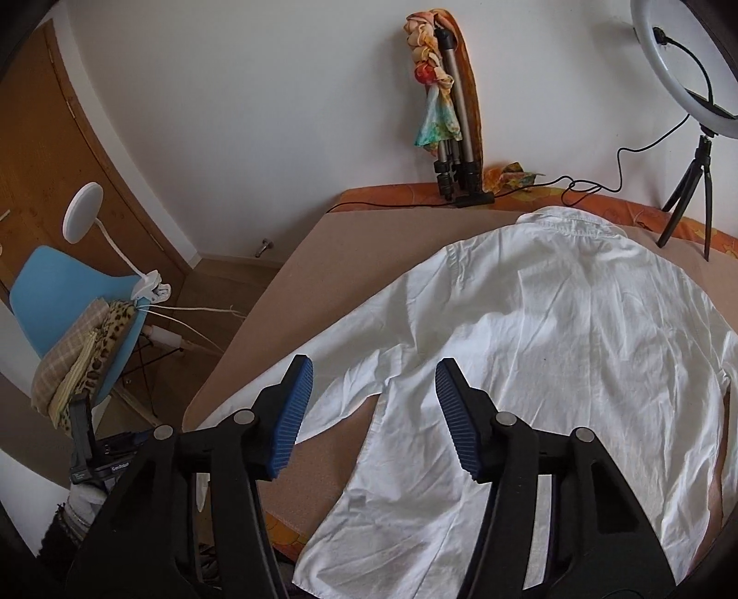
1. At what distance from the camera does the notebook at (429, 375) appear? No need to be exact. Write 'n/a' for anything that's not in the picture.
n/a
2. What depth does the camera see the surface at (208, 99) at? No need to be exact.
Approximately 48 cm.
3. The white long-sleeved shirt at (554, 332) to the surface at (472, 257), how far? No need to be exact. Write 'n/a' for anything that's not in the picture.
Approximately 16 cm.
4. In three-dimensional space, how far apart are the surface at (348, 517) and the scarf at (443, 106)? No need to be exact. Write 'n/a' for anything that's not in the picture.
Approximately 51 cm.
